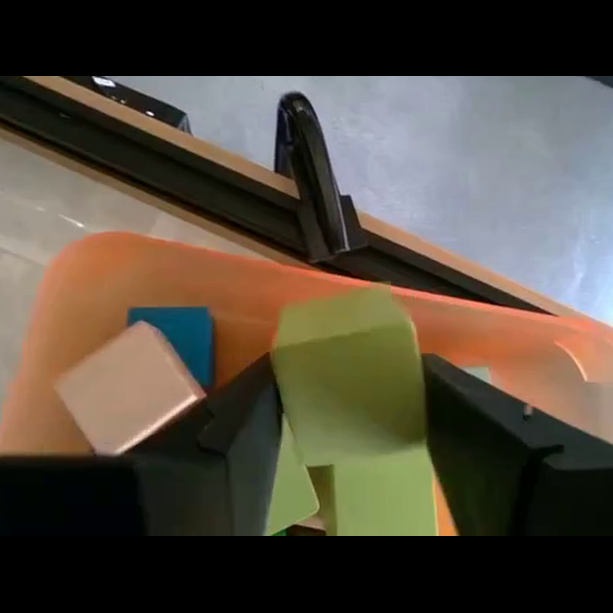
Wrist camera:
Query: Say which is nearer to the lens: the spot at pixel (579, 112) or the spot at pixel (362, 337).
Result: spot at pixel (362, 337)
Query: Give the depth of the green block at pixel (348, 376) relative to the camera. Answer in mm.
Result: 90
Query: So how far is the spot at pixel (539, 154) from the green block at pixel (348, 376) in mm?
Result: 1517
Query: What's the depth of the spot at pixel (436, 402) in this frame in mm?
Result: 93
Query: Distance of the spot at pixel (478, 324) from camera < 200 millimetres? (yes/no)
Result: yes
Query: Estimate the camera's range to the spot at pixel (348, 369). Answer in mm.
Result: 90
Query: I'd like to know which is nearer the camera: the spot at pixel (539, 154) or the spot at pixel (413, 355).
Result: spot at pixel (413, 355)
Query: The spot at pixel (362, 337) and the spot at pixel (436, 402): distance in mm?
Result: 23
